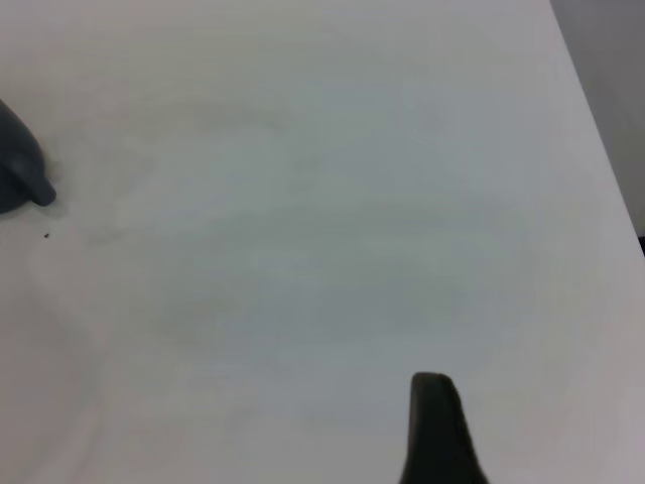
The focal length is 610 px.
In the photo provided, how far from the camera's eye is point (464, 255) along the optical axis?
533 mm

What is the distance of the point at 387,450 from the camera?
0.455 m

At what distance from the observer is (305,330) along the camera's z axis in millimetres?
499

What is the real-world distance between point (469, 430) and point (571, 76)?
0.385m

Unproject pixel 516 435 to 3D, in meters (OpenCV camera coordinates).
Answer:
(0.149, 0.140, 0.462)

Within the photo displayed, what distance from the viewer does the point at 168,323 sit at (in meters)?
0.500

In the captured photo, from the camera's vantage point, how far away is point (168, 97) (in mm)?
614

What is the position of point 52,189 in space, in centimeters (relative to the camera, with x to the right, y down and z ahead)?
(-23.3, -5.1, 54.7)

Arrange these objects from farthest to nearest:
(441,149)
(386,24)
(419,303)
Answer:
(386,24) > (441,149) > (419,303)

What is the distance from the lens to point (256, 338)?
0.495 m

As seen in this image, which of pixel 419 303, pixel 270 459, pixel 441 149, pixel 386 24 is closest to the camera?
pixel 270 459

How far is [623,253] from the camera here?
536mm

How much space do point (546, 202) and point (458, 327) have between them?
0.153m

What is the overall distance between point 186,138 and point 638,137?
0.676 meters

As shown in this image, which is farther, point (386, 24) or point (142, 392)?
point (386, 24)

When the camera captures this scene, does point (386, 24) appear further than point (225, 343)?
Yes

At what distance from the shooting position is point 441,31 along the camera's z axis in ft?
2.168

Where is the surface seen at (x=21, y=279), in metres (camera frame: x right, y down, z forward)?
(-0.247, 0.027, 0.518)

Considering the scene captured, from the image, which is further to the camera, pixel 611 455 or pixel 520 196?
pixel 520 196

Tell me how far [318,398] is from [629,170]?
0.695 meters

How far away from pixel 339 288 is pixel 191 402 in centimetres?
14.9

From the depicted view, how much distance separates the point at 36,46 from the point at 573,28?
63.4 centimetres

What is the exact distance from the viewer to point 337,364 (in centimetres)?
48.5
